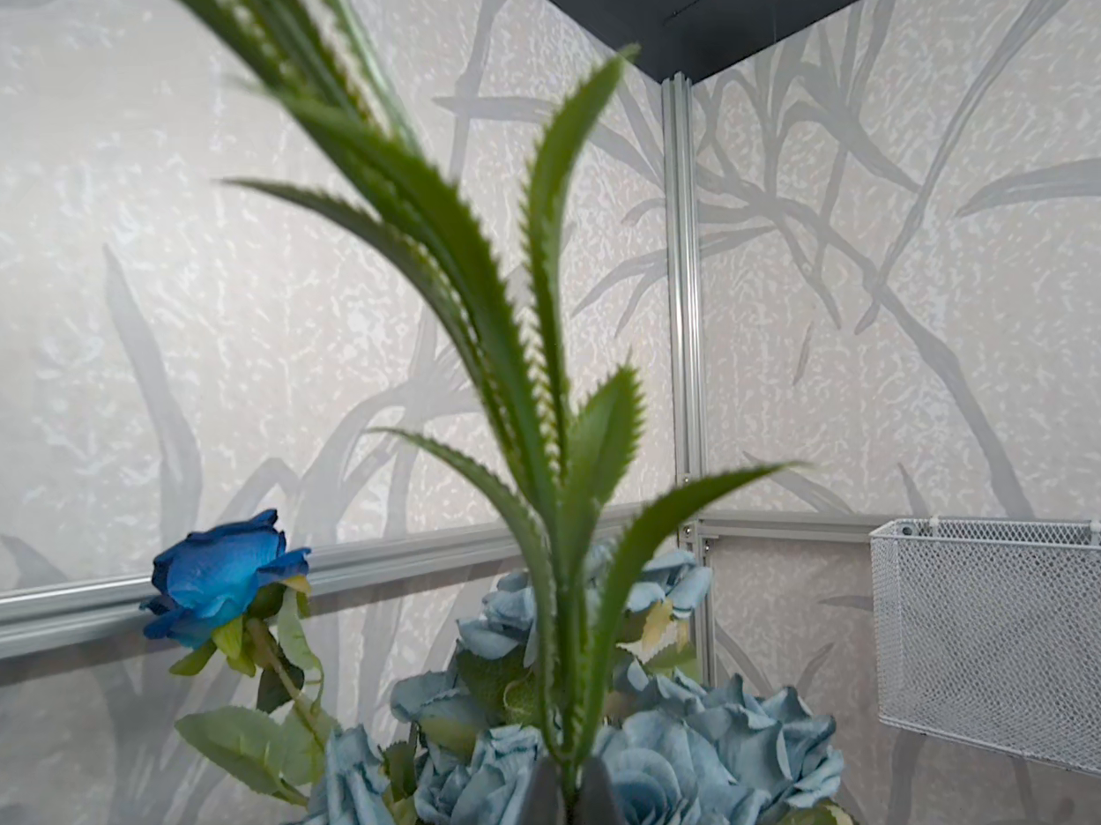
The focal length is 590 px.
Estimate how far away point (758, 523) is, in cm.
75.8
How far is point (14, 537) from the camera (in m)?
0.341
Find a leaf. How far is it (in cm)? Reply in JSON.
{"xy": [267, 753], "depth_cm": 25.6}
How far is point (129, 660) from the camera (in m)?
0.379
